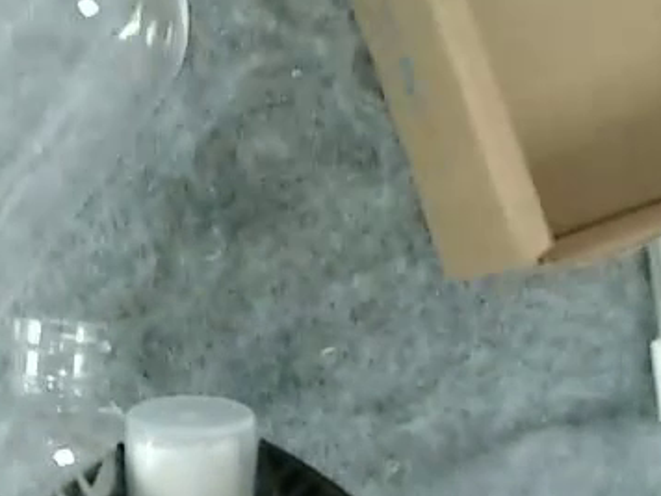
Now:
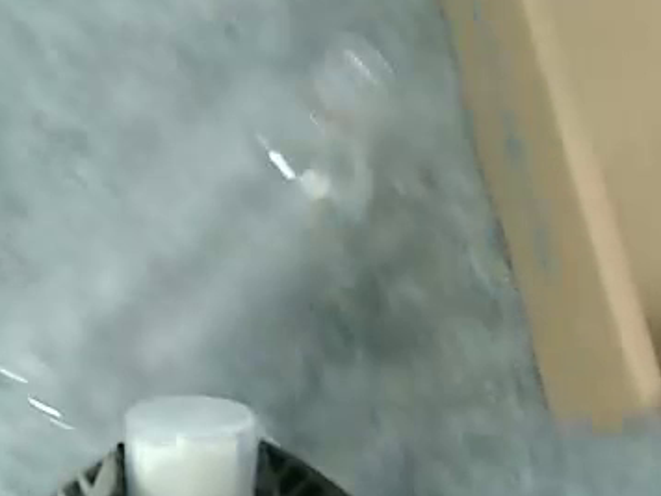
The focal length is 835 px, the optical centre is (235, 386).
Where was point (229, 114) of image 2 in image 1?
out of view
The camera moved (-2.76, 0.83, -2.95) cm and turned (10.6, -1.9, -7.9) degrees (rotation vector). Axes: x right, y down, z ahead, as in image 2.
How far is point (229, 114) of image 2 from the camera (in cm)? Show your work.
Match in image 1: out of view, so can't triangulate
Depth ≈ 22.6 cm
